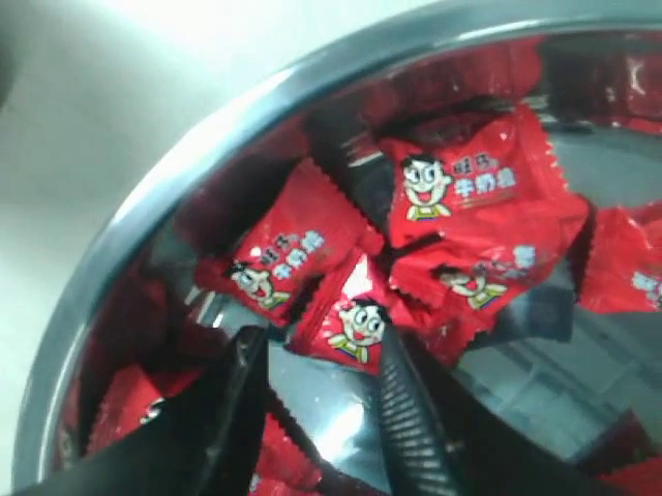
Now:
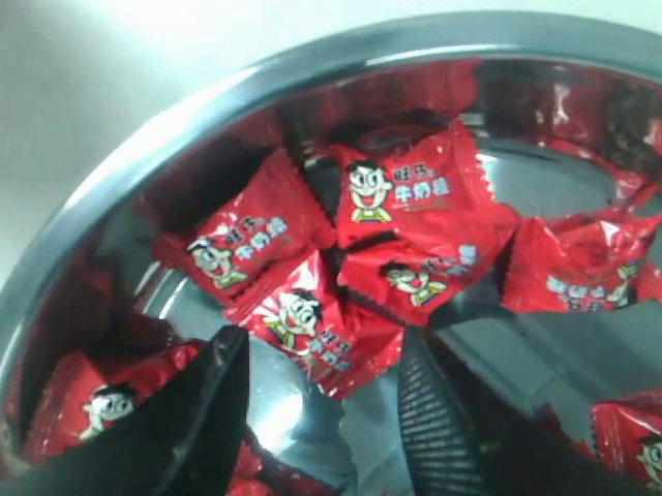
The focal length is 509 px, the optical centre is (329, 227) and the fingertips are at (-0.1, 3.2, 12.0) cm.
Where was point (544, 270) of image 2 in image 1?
[628, 265]
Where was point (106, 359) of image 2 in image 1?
[161, 373]
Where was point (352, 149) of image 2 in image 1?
[406, 142]
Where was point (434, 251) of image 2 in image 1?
[486, 254]
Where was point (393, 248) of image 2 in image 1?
[445, 250]
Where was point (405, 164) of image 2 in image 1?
[466, 155]
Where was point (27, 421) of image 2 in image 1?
[86, 434]
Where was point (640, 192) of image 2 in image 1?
out of view
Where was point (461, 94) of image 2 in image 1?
[525, 75]
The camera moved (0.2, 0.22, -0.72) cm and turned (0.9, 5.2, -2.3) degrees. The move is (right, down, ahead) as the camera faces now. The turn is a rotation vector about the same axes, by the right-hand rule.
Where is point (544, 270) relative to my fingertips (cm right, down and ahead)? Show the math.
Same point in image 1: (628, 265)
Lens distortion: small
Without the rotation = (628, 265) rotated by (-0.9, -5.2, 2.3) degrees = (567, 282)
Shift in x = 567 - 544 = 23 px
Pixels from centre = 567 - 329 = 238 px
Depth = (focal length * move right - pixels from centre * move ahead) / shift = (509 * 0.2 - 238 * (-0.72)) / 23 = (101.8 - (-171.36)) / 23 = 273.16 / 23 = 11.9 cm
Right of the camera = (x - centre x) * depth / focal length = (544 - 329) * 11.9 / 509 = 5.0 cm
Down from the camera = (y - centre y) * depth / focal length = (270 - 227) * 11.9 / 509 = 1.0 cm
From the fingertips = (right, down, depth) - fingertips = (5.0, 1.0, 11.9) - (-0.1, 3.2, 12.0) = (5.1, -2.2, -0.1) cm
If I closed now, would that point be between the fingertips? no
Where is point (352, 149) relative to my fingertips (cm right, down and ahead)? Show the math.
Same point in image 1: (406, 142)
Lens distortion: small
Without the rotation = (406, 142) rotated by (-0.9, -5.2, 2.3) degrees = (362, 153)
Shift in x = 362 - 352 = 10 px
Pixels from centre = 362 - 329 = 33 px
Depth = (focal length * move right - pixels from centre * move ahead) / shift = (509 * 0.2 - 33 * (-0.72)) / 10 = (101.8 - (-23.76)) / 10 = 125.56 / 10 = 12.6 cm
Right of the camera = (x - centre x) * depth / focal length = (352 - 329) * 12.6 / 509 = 0.6 cm
Down from the camera = (y - centre y) * depth / focal length = (149 - 227) * 12.6 / 509 = -1.9 cm
From the fingertips = (right, down, depth) - fingertips = (0.6, -1.9, 12.6) - (-0.1, 3.2, 12.0) = (0.7, -5.1, 0.6) cm
If I closed now, would that point be between the fingertips? no
